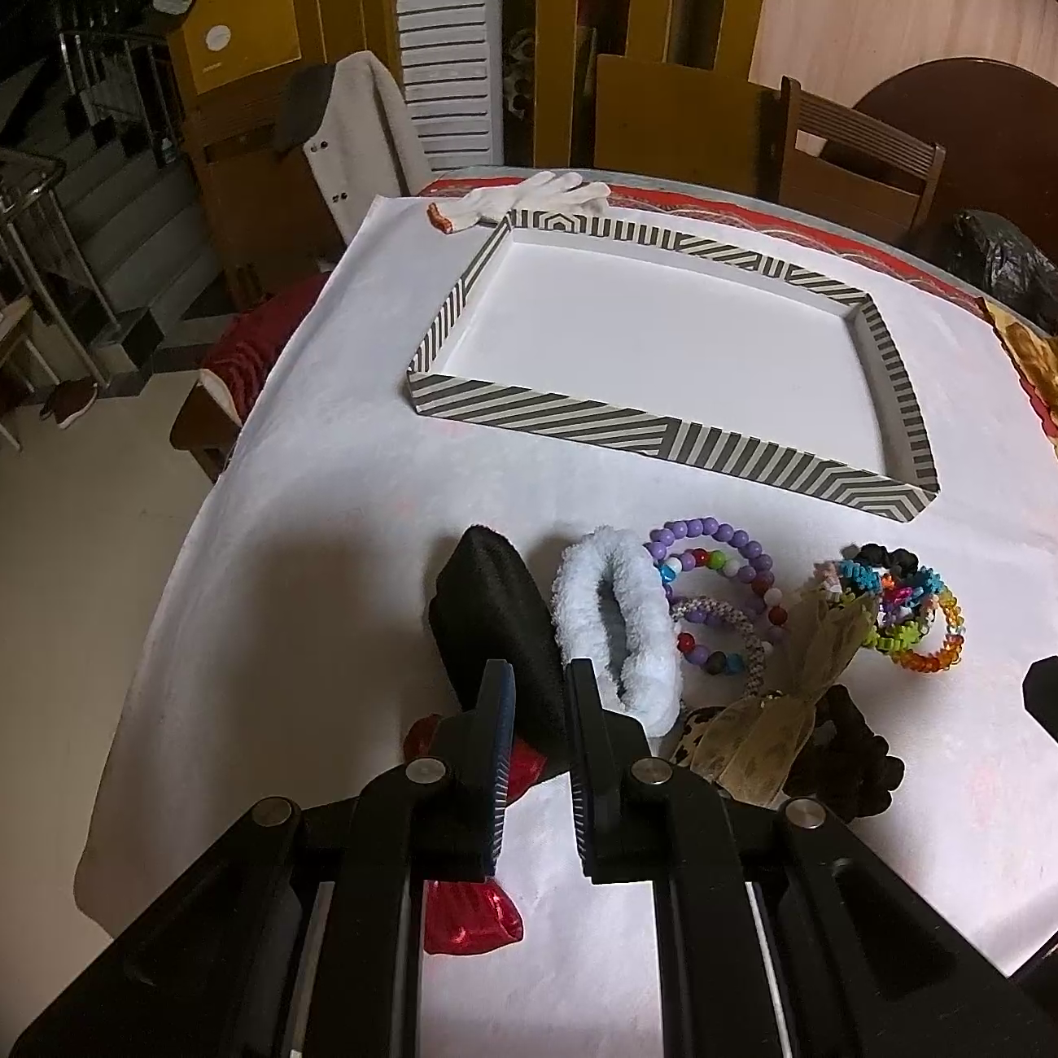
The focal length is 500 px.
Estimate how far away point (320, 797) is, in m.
0.193
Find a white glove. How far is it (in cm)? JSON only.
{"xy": [547, 192], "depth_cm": 43.6}
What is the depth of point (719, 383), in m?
0.311
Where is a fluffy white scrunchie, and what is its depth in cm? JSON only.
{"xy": [610, 556], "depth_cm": 20.0}
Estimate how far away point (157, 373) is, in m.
1.407
